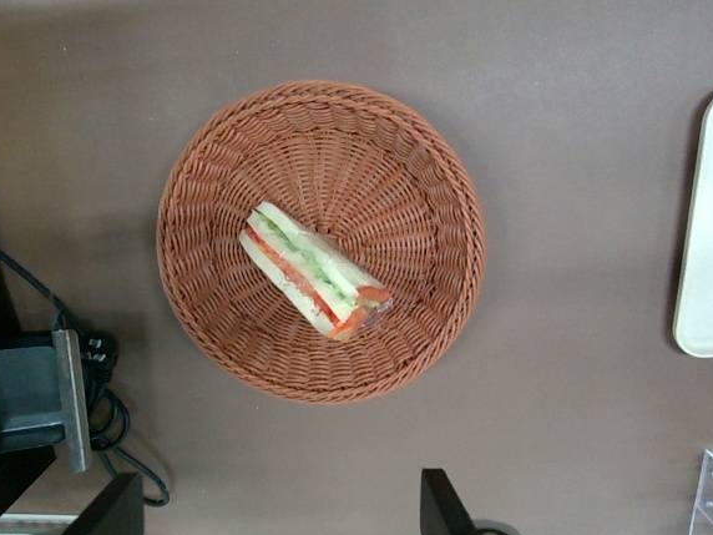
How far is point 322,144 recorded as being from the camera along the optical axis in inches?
17.86

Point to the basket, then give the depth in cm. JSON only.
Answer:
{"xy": [435, 167], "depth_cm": 42.3}

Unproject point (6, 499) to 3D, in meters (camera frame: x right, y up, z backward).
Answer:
(-0.339, -0.225, -0.455)

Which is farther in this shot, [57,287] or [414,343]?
[57,287]

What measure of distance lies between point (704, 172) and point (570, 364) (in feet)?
0.735

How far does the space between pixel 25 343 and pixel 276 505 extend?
33.0 centimetres

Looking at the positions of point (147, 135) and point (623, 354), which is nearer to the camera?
point (147, 135)

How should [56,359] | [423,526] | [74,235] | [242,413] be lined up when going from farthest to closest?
[242,413], [74,235], [56,359], [423,526]

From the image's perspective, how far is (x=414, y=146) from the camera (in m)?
0.422

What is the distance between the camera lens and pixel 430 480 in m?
0.133

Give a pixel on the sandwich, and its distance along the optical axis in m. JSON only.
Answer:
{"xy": [312, 272], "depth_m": 0.398}

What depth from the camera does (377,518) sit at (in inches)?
22.58

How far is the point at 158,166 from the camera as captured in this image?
1.554ft

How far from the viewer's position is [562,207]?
47.4 cm

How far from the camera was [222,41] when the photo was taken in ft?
1.456

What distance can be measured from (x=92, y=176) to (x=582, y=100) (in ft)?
1.553

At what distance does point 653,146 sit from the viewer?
457mm

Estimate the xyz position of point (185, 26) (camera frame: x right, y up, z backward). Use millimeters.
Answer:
(-155, 217, -441)

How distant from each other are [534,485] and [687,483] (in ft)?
0.570
